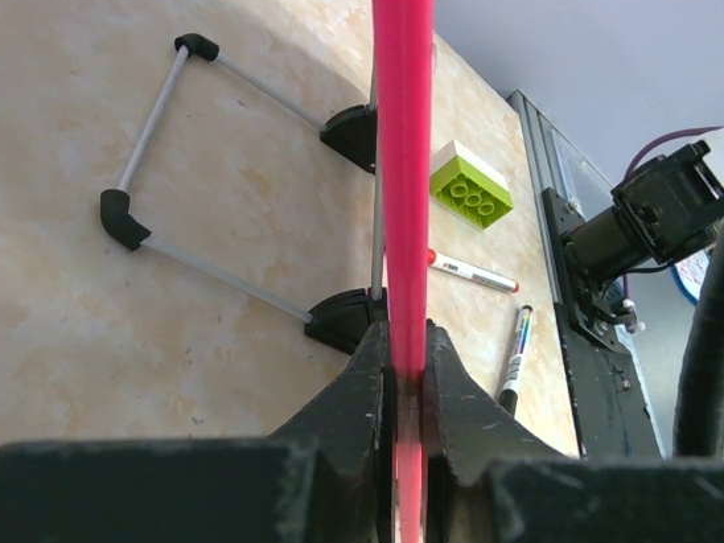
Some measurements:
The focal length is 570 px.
how far away is the point at (267,131) from the camera in this shot
I need it in cm. Reply in plain English.
From where the picture was taken, the point at (267,131) is about 33.7cm away.
From the camera, how far is the point at (90,332)? I need it in cm. Reply in plain English.
Measured from the camera, the point at (90,332) is 20.6cm away.
How far from the camera would you say the point at (467,123) is? I need it in cm. Reply in plain English.
The point at (467,123) sits 57.2cm from the camera.
please estimate depth for the point at (145,209)
I need it in cm. Reply in plain English.
The distance between the lens and the point at (145,209) is 25.1cm.
What's the camera depth reading for the point at (636,313)? I need it in cm. Reply in plain English.
Seen from the camera, the point at (636,313) lies at a depth of 57.5cm.
So how far away from us is the point at (354,93) in this picture? I need it in cm. Reply in plain English.
Measured from the camera, the point at (354,93) is 43.9cm away.
I need the actual distance from the point at (90,332) to the point at (49,506), not the on-screen one. I need it in cm. Reply in plain English.
A straight line from the point at (90,332) to the point at (49,506) would be 19.0cm long.
